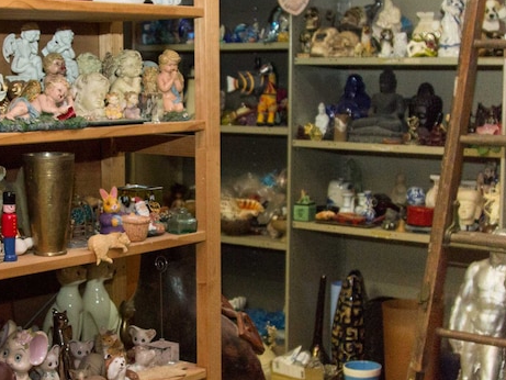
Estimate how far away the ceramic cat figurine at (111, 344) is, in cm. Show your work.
Endpoints: (106, 330), (106, 358)
Actual size ≈ 8.0 cm
Apparent size = 358 - 330 = 28 px
Focal length ≈ 1020 px
Depth = focal length · actual size / apparent size = 1020 · 8.0 / 28 = 291.4 cm
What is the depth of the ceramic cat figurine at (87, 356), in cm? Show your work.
Endpoints: (71, 358), (104, 358)
Actual size ≈ 9.0 cm
Apparent size = 104 - 71 = 33 px
Depth = focal length · actual size / apparent size = 1020 · 9.0 / 33 = 278.2 cm
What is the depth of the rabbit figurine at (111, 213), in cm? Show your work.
Endpoints: (102, 188), (107, 234)
Actual size ≈ 12.7 cm
Apparent size = √((107 - 102)² + (234 - 188)²) = 46 px
Depth = focal length · actual size / apparent size = 1020 · 12.7 / 46 = 281.6 cm
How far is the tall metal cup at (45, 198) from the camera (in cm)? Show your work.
Endpoints: (48, 151), (48, 256)
Actual size ≈ 26.7 cm
Apparent size = 256 - 151 = 105 px
Depth = focal length · actual size / apparent size = 1020 · 26.7 / 105 = 259.4 cm
